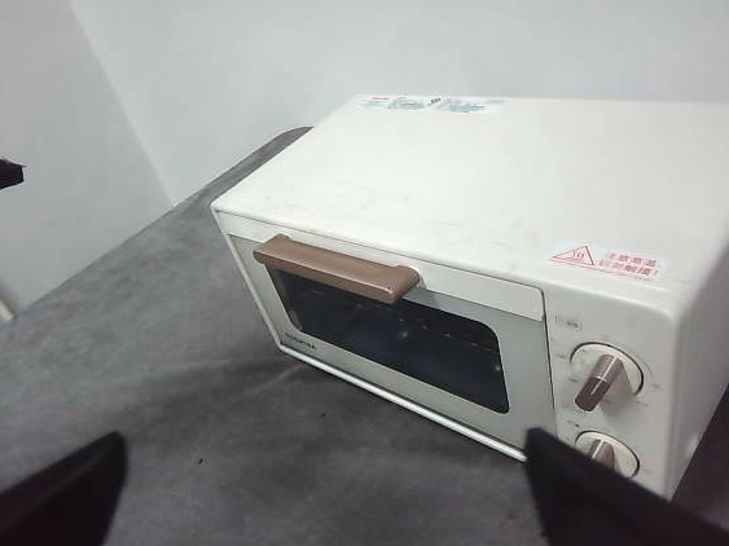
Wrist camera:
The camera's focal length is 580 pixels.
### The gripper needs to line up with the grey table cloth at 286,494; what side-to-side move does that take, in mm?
left 32

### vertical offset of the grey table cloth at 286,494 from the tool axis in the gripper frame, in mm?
down 252

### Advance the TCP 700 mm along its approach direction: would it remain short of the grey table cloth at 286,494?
No.

